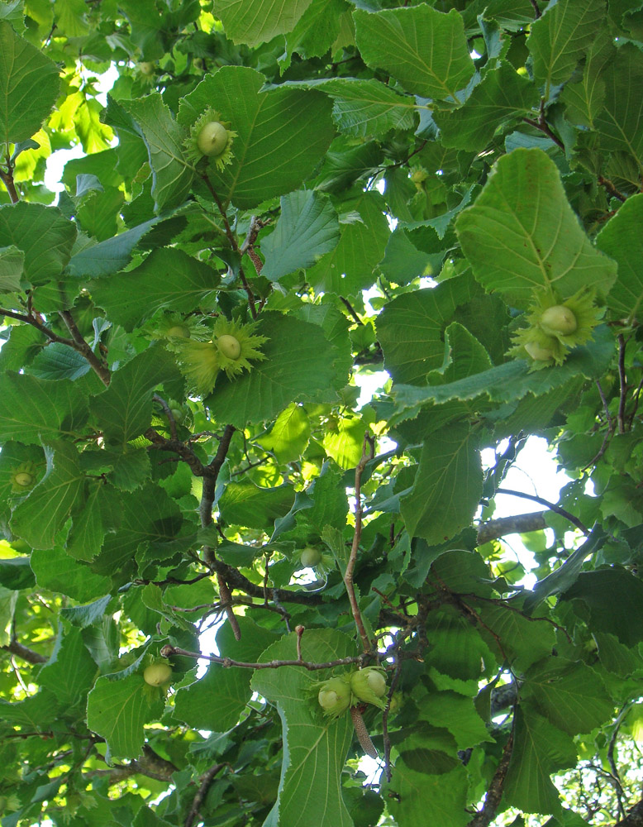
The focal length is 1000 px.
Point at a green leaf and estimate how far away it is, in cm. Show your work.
Location: (516, 377)
Endpoints: (399, 402), (612, 356)
Apparent size = sqrt((612 - 399)**2 + (402 - 356)**2) = 218 px
Physical size ~ 11.0 cm
Distance = focal length * physical size / apparent size = 1000 * 11.0 / 218 = 50.5 cm
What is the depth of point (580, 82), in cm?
61.1
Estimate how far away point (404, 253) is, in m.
0.760
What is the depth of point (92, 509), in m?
0.724
